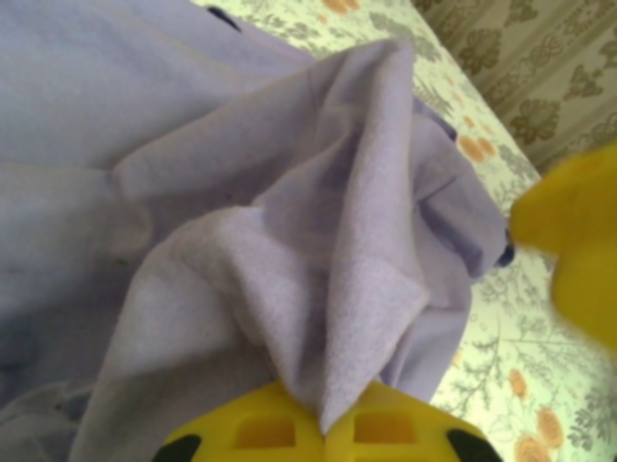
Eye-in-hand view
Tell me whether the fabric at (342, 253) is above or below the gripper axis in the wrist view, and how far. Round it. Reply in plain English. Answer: In the wrist view, the vertical jog that puts the tool tip in line with the fabric at (342, 253) is 0.04 meters up.
